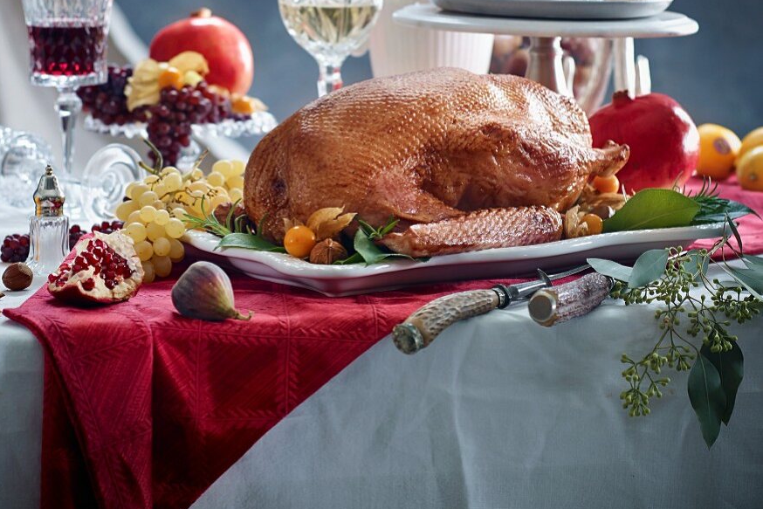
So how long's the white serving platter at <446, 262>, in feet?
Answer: 1.4 ft
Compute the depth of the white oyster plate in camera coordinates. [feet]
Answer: 5.9 ft
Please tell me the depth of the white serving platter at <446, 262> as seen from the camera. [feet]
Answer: 5.0 ft
